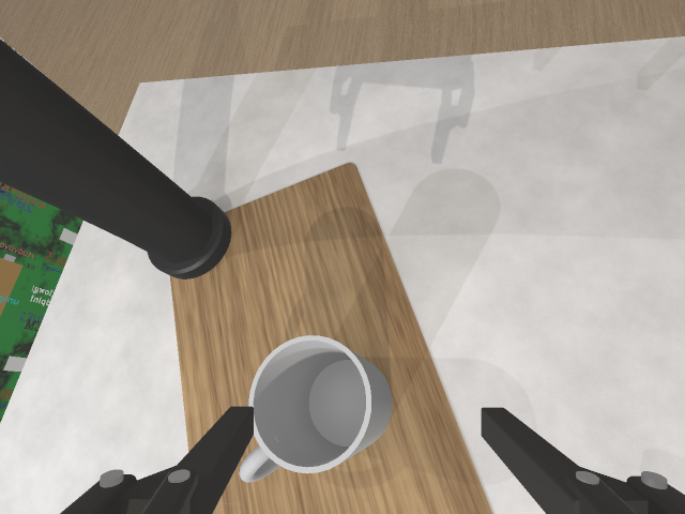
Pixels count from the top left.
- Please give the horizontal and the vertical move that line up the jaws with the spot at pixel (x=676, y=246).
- 26.1 centimetres right and 7.1 centimetres up
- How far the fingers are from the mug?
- 19.5 centimetres
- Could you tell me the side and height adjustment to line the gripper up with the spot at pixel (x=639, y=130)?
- 26.4 centimetres right and 18.0 centimetres up
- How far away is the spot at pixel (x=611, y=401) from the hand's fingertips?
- 23.9 centimetres
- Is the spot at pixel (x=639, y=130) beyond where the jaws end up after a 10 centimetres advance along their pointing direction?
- yes
